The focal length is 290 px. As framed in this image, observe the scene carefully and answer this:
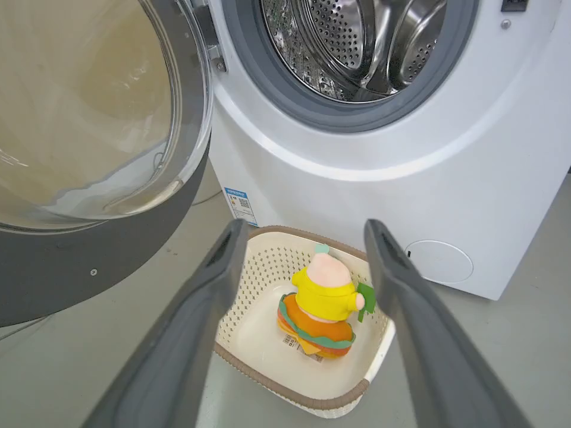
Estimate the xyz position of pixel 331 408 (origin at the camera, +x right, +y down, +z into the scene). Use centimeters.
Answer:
(5.1, 21.8, 32.5)

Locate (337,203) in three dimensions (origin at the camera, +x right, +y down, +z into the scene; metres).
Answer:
(0.097, -0.020, 0.541)

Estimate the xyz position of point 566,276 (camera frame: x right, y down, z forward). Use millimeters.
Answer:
(551, 124, 531)

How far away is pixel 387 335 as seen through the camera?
1.148 ft

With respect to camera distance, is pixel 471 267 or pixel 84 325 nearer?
pixel 471 267

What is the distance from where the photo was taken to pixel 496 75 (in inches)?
12.03

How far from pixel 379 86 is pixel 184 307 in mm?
802

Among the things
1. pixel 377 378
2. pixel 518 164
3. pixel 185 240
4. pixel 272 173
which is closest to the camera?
pixel 518 164

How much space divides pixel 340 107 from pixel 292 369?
443 millimetres

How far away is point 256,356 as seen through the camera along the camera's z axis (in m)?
0.53

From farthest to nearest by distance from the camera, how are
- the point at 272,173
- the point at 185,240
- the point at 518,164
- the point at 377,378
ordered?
1. the point at 185,240
2. the point at 272,173
3. the point at 377,378
4. the point at 518,164

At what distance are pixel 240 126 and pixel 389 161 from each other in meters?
0.28

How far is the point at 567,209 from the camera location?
64.6cm

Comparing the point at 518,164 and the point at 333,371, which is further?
the point at 333,371

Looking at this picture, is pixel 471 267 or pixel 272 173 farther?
pixel 272 173

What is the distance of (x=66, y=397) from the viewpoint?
538 mm

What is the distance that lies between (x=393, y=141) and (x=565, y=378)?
1.494 feet

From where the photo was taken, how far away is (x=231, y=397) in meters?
0.49

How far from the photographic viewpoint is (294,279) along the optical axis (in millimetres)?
517

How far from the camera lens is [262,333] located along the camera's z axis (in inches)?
22.04

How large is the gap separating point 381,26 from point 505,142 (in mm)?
477

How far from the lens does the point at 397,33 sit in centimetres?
64.3

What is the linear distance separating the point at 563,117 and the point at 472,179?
0.12 metres
